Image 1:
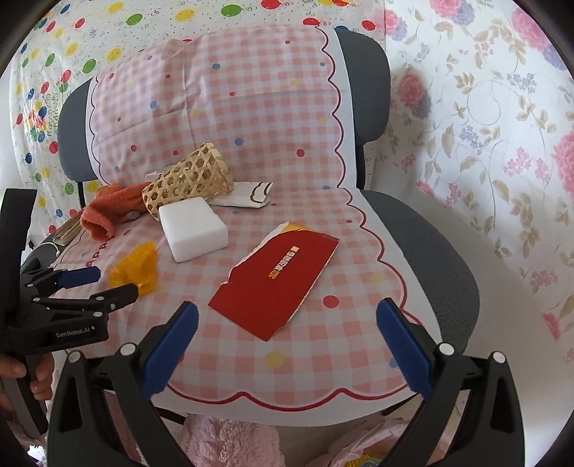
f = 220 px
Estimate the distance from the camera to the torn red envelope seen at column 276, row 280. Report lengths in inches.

about 8.4 inches

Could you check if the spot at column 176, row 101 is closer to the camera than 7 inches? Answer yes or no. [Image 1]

no

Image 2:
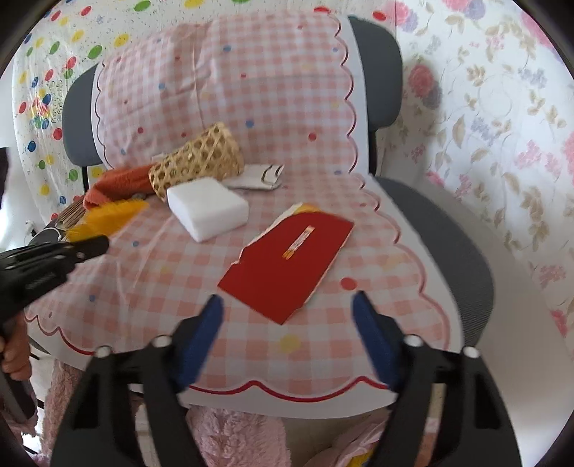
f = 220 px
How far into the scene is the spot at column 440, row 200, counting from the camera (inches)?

about 19.0 inches

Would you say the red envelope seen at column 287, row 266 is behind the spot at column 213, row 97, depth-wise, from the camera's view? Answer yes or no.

no

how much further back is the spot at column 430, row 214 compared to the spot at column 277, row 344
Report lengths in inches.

about 4.7 inches

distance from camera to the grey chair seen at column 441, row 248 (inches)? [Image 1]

about 9.7 inches

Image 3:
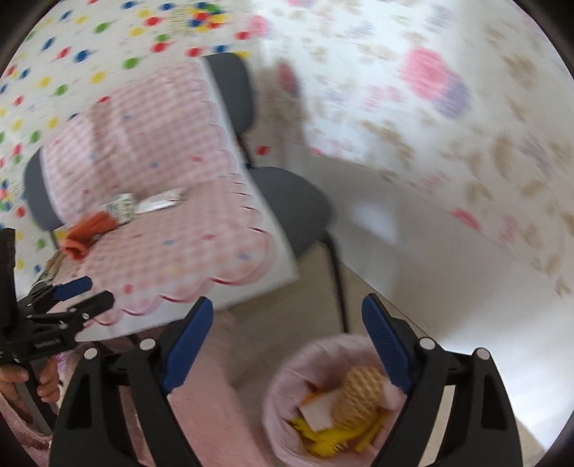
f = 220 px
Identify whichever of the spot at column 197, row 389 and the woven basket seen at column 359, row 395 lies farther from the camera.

the woven basket seen at column 359, row 395

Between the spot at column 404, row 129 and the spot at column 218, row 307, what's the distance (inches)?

about 18.4 inches

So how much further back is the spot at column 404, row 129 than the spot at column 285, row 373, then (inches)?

about 2.0 inches

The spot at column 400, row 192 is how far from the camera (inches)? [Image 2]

about 12.7 inches

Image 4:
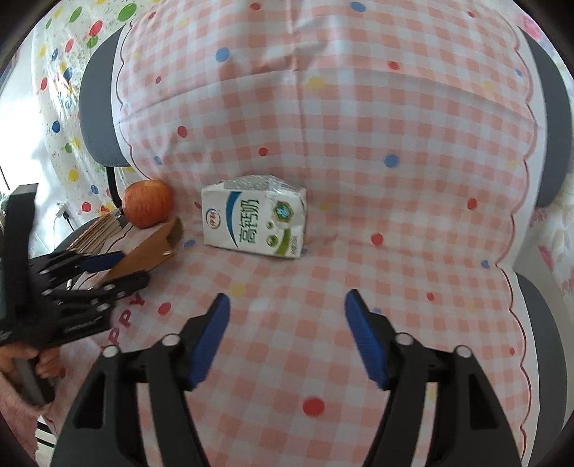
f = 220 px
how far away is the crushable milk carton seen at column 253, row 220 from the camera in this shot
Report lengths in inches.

about 8.7 inches

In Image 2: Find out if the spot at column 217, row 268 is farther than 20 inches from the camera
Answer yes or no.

no

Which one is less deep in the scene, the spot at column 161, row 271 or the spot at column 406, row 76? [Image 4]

the spot at column 406, row 76

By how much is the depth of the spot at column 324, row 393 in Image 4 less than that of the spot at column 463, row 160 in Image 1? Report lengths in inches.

9.3 inches

